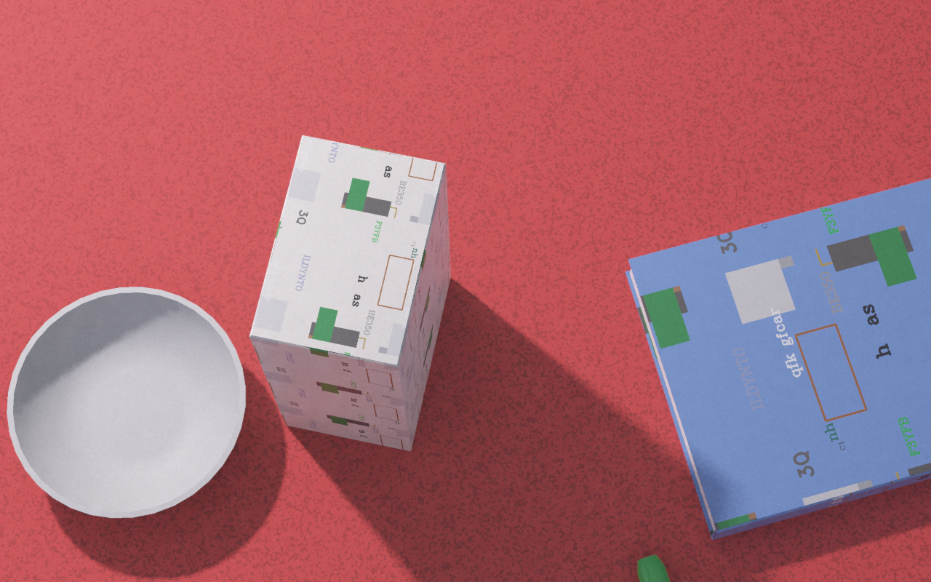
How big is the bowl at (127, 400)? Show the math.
Physical size ≈ 12.0 cm
Endpoints: (41, 487), (211, 317)
Size in the image = sqrt((211 - 41)^2 + (487 - 317)^2) = 240 px
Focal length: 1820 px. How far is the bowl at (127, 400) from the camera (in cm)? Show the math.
Distance from the camera = focal length * physical size / size in the image = 1820 * 12.0 / 240 = 91.0 cm
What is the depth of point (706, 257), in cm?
94.8
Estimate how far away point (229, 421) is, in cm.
92.3
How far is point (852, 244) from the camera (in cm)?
94.9
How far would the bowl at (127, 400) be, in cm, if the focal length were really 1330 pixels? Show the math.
Distance from the camera = focal length * physical size / size in the image = 1330 * 12.0 / 240 = 66.5 cm
